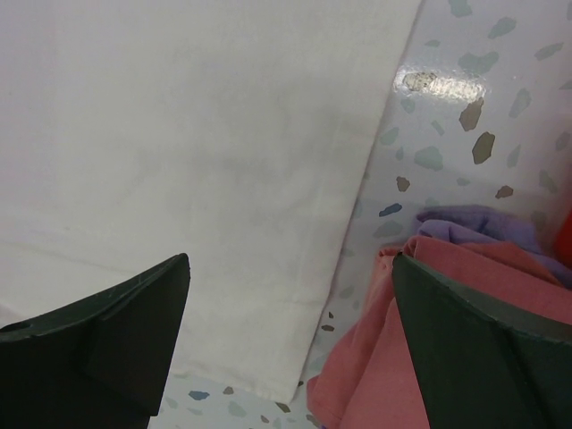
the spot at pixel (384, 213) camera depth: 24.5 centimeters
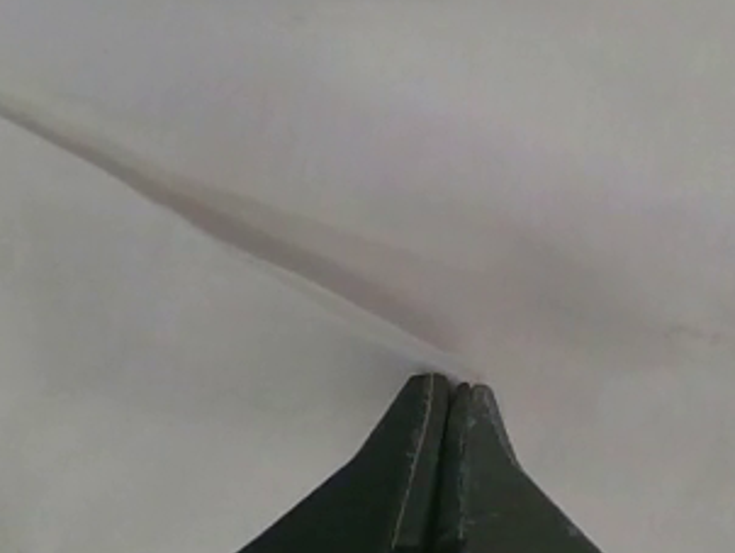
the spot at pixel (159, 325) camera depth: 17.6 centimeters
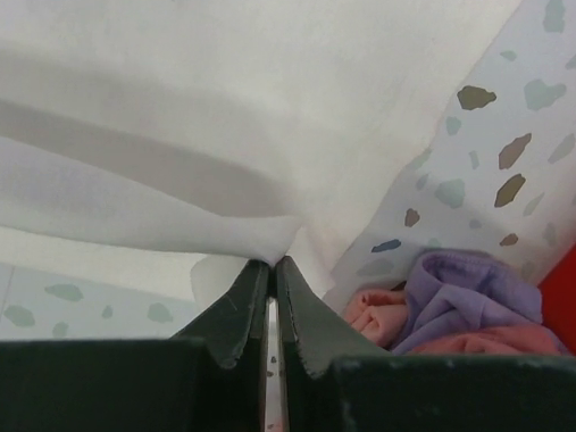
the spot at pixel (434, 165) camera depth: 21.8 centimeters
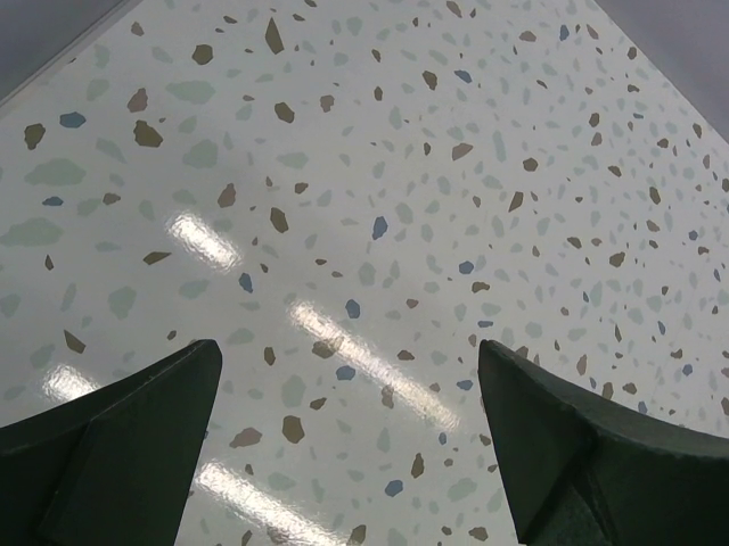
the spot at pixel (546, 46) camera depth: 47.6 centimeters
